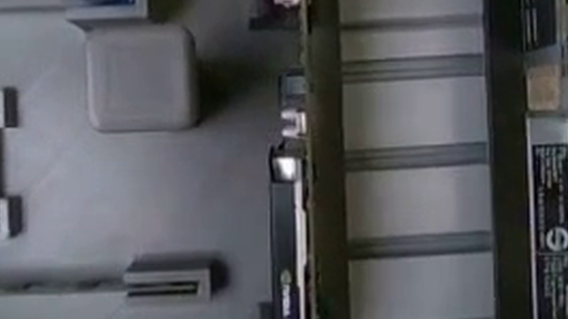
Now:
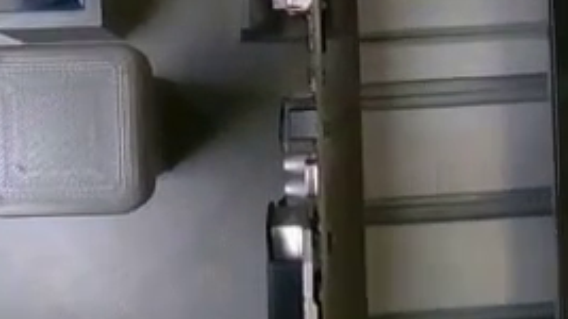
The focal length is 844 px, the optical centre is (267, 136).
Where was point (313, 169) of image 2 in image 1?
[302, 115]
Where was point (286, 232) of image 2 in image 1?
[282, 163]
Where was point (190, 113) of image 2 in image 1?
[211, 84]
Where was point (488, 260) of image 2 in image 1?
[440, 198]
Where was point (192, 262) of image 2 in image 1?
[212, 198]
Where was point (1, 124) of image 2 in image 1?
[103, 74]
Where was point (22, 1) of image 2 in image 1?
out of view
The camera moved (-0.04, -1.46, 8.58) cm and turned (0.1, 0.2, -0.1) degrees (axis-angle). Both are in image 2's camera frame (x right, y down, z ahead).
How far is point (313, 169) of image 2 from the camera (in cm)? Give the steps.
Same point in image 1: (302, 115)
Lens distortion: small
With the camera's turn undone = (302, 115) rotated by (-0.1, -0.2, 0.1) degrees = (299, 117)
Shift in y = 117 - 169 = -52 px
Pixels from centre = 117 - 136 = -19 px
Depth = (focal length · move down - pixels from centre · move ahead) / shift = (844 · (-1.46) - (-19) · 8.58) / (-52) = (-1232.24 - (-163.02)) / (-52) = -1069.22 / (-52) = 20.6 cm
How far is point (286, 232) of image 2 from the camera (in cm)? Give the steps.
Same point in image 1: (282, 163)
Lens distortion: small
With the camera's turn undone = (282, 163) rotated by (-0.1, -0.2, 0.1) degrees = (279, 164)
Shift in y = 164 - 232 = -68 px
Pixels from centre = 164 - 136 = 28 px
Depth = (focal length · move down - pixels from centre · move ahead) / shift = (844 · (-1.46) - 28 · 8.58) / (-68) = (-1232.24 - 240.24) / (-68) = -1472.48 / (-68) = 21.7 cm
